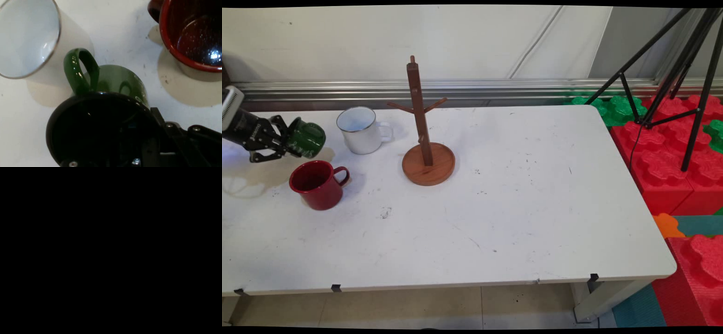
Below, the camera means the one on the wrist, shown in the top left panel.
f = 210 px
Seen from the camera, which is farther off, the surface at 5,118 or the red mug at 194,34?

surface at 5,118

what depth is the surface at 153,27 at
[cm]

29.1

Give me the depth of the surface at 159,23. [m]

0.199

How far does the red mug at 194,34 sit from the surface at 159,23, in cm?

8.8

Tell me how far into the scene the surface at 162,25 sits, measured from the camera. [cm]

19.5

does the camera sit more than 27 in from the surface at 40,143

Nope

